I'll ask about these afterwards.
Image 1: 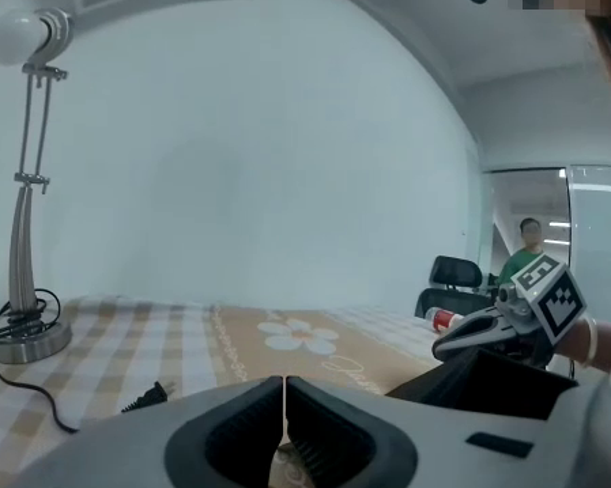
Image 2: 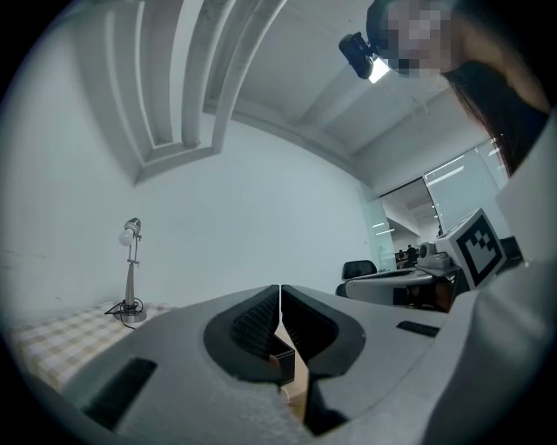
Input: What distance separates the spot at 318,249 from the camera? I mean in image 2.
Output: 113.9 cm.
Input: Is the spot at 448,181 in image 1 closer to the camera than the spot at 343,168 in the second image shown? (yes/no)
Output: Yes.
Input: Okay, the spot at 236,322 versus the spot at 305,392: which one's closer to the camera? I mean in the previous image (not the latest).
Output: The spot at 305,392.
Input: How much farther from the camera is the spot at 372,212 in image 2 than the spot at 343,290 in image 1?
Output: 122.8 cm.
